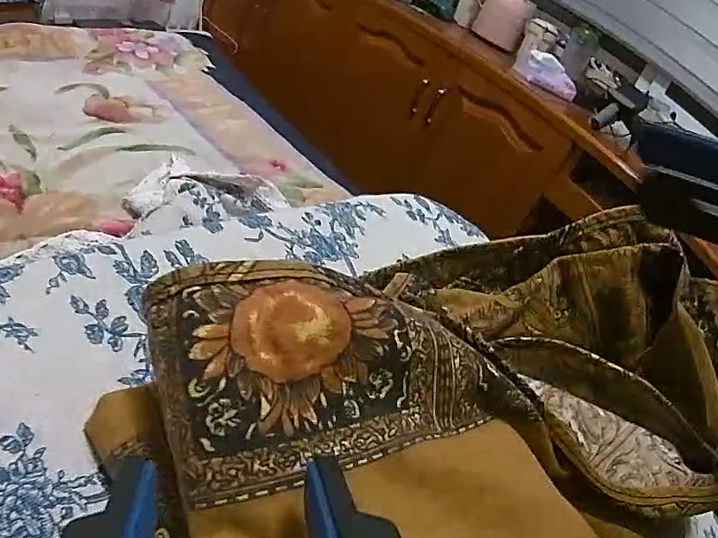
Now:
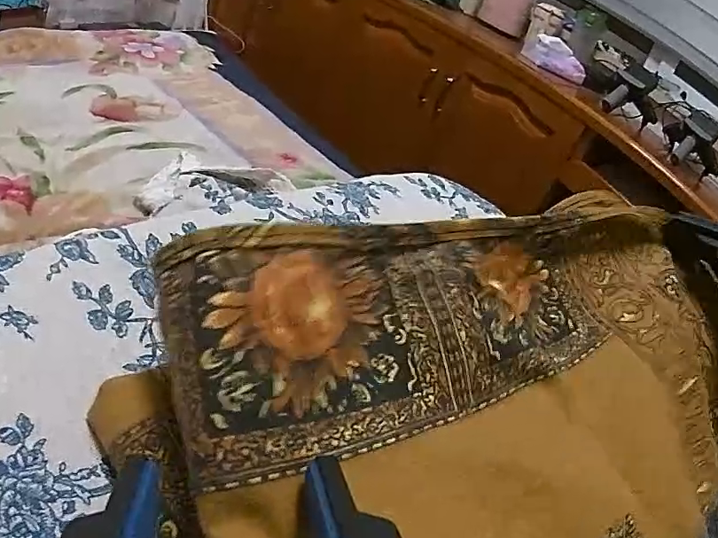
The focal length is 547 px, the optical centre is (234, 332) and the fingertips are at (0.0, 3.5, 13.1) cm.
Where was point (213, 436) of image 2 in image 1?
[202, 458]
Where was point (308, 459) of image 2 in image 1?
[299, 473]
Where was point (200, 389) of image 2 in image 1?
[188, 415]
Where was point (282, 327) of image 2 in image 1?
[266, 353]
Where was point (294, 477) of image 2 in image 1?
[283, 492]
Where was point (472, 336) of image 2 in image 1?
[466, 364]
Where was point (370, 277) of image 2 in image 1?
[367, 297]
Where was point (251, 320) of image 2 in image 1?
[235, 348]
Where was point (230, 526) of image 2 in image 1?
[218, 537]
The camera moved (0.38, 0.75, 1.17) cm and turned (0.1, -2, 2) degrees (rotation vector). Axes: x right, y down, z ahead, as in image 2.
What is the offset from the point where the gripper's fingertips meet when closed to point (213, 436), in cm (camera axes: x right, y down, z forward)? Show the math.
Same point in image 1: (202, 458)
Lens distortion: too large to triangulate
Depth by eye ≈ 13.6 cm
Right of the camera = (x - centre x) · depth / focal length = (213 - 234) · 13.6 / 547 = -0.5 cm
Down from the camera = (y - centre y) · depth / focal length = (436 - 332) · 13.6 / 547 = 2.6 cm
From the fingertips = (right, down, depth) - fingertips = (-0.5, 2.6, 13.6) - (0.0, 3.5, 13.1) = (-0.5, -0.9, 0.5) cm
Between the fingers? maybe
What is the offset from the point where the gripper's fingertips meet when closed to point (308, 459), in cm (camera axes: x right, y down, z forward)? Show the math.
Same point in image 1: (299, 473)
Lens distortion: too large to triangulate
Depth by eye ≈ 13.7 cm
Right of the camera = (x - centre x) · depth / focal length = (308 - 234) · 13.7 / 547 = 1.9 cm
Down from the camera = (y - centre y) · depth / focal length = (459 - 332) · 13.7 / 547 = 3.2 cm
From the fingertips = (right, down, depth) - fingertips = (1.9, 3.2, 13.7) - (0.0, 3.5, 13.1) = (1.9, -0.3, 0.6) cm
Between the fingers? maybe
